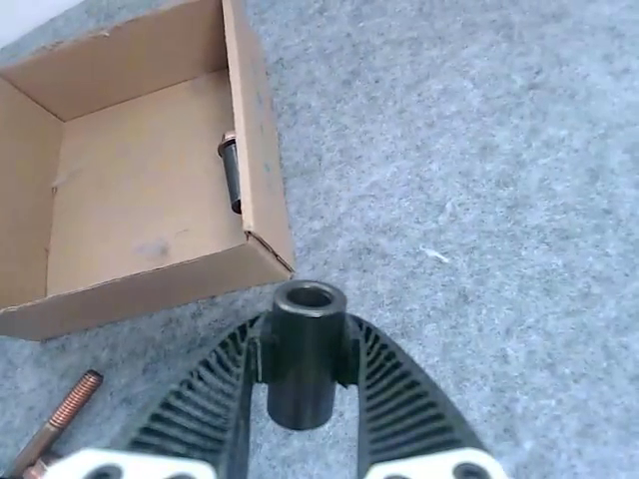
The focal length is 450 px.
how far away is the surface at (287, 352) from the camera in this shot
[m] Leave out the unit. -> 0.112
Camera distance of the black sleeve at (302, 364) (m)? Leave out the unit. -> 0.112
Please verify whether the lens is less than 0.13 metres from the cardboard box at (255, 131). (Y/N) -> N
